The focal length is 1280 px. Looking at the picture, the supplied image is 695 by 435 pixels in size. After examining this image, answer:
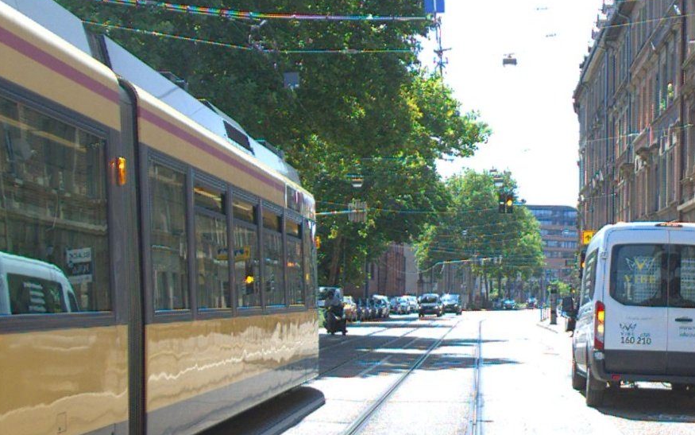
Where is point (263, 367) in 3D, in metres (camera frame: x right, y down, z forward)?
(-0.95, 1.63, 14.69)

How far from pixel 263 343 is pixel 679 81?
97.9 ft

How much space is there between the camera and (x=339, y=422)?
52.2ft

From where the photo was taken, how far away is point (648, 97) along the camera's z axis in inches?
2005

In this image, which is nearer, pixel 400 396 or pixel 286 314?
pixel 286 314

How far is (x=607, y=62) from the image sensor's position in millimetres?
67116

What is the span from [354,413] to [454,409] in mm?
1589

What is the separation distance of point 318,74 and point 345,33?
62.8 inches

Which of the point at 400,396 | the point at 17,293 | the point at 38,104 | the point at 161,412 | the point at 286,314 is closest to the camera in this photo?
the point at 17,293

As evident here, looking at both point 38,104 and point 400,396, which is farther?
point 400,396

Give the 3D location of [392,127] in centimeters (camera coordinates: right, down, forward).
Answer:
(152, -286, 4330)

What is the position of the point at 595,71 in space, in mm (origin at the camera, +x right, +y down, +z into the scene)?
(14539, -8189, 74828)

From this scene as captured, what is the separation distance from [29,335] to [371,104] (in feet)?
118

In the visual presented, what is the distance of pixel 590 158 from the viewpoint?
78522 millimetres

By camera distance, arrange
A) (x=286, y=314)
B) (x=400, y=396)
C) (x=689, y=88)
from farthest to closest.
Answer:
(x=689, y=88) → (x=400, y=396) → (x=286, y=314)

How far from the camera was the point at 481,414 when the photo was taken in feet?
54.8

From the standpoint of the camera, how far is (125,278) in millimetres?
9439

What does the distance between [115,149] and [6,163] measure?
253cm

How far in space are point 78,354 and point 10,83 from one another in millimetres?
1735

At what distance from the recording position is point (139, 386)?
9.53 m

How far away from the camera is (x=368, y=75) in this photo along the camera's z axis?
36.3m

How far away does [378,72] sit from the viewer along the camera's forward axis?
117 feet
